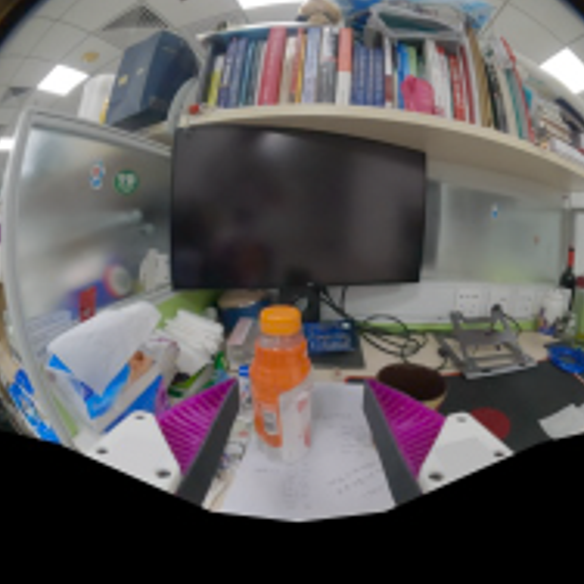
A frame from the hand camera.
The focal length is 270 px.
Who's closer to the camera, the orange bottle @ <278, 377> or the spot at <442, 346>?
the orange bottle @ <278, 377>

what is distance of the dark monitor @ <299, 209> to the camera
0.461m

For the log: distance between the spot at <439, 113> and the dark monitor @ <299, 209>?
0.358m

What is the depth value of the spot at <451, 389>?
0.420m

Can you tell if the spot at <321, 340> is closer to the camera than the spot at <178, 178>? (yes/no)
no

What's the depth of the spot at <346, 48> in this frame?
0.382m

Estimate how far from the lens the spot at <461, 144> is.
0.391m

